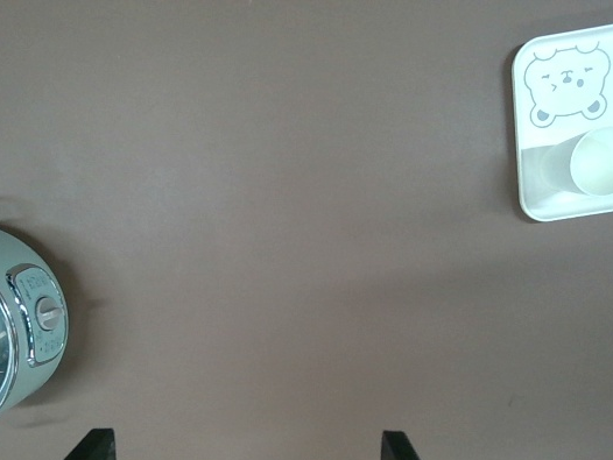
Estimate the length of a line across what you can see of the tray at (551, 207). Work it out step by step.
True span ≈ 22.3 cm
Edge pixels: (578, 30), (578, 217)
Span in pixels = 217 - 30 = 187 px
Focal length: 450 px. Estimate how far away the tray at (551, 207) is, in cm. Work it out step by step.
Depth = focal length × true span / span in pixels = 450 × 22.3 / 187 = 53.7 cm
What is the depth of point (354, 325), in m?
0.614
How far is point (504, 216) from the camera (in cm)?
58.4
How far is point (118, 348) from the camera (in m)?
0.628
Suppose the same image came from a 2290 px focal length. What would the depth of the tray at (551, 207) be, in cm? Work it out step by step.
Depth = focal length × true span / span in pixels = 2290 × 22.3 / 187 = 273.1 cm
